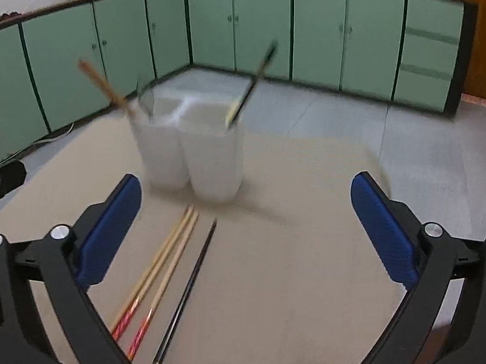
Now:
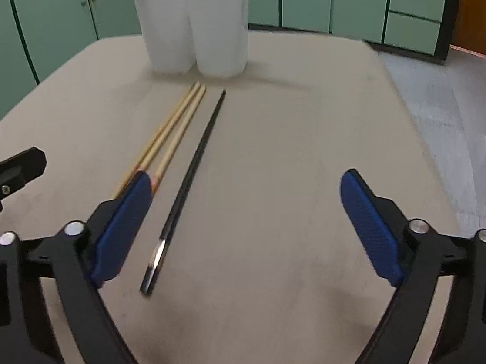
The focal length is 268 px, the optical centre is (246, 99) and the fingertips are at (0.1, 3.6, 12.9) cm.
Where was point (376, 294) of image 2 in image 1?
out of view
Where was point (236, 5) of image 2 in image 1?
[227, 147]
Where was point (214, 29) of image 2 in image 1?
[207, 163]
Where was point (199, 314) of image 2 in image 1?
out of view
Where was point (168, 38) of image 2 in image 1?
[163, 160]
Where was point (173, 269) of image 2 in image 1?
out of view
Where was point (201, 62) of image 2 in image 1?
[196, 186]
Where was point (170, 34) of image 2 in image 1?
[165, 157]
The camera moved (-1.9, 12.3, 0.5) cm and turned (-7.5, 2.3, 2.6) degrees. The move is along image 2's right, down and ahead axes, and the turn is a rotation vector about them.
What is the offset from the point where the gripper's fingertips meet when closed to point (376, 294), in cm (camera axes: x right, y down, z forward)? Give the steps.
Same point in image 1: out of view, so can't triangulate
Estimated depth ≈ 11.6 cm
Right of the camera ≈ 8.0 cm
Down from the camera ≈ 11.9 cm
Offset = (right, down, depth) - fingertips = (8.0, 11.9, 11.6) - (0.1, 3.6, 12.9) = (7.9, 8.3, -1.3) cm
Between the fingers? no
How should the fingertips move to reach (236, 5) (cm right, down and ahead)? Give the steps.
Same point in image 1: (227, 147)
Lens distortion: small
With the camera's turn undone = (227, 147) rotated by (7.5, -2.3, -2.6) degrees = (218, 113)
Shift in y = 113 - 5 = 108 px
Pixels from centre = 113 - 99 = 14 px
Depth = (focal length × move down - pixels from centre × move ahead) / shift = (268 × 12.3 - 14 × 0.5) / 108 = (3296.4 - 7) / 108 = 3289.4 / 108 = 30.5 cm
Right of the camera ≈ -1.2 cm
Down from the camera ≈ -11.2 cm
Offset = (right, down, depth) - fingertips = (-1.2, -11.2, 30.5) - (0.1, 3.6, 12.9) = (-1.3, -14.8, 17.6) cm
Between the fingers? no
